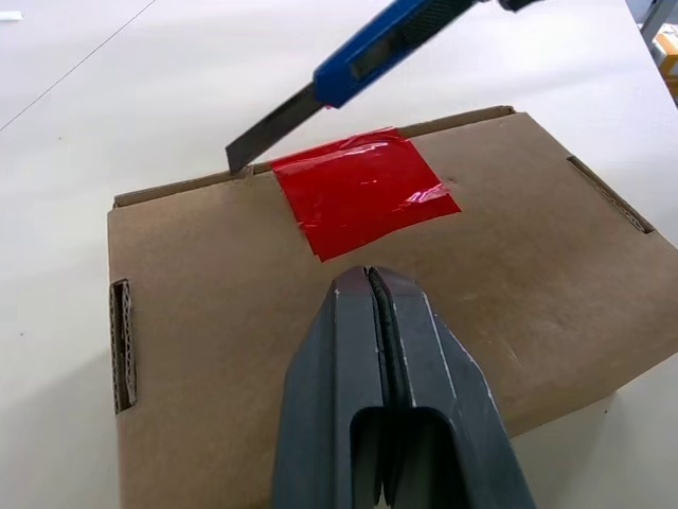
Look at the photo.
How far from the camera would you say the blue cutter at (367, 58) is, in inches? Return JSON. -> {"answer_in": 4.4}
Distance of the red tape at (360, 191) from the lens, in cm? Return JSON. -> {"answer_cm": 13.3}
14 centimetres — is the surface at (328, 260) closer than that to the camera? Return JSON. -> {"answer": true}
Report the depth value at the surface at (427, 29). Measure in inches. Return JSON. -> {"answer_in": 4.2}
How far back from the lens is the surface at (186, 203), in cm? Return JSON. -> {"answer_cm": 13.2}
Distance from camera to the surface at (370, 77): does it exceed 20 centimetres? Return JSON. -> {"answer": false}
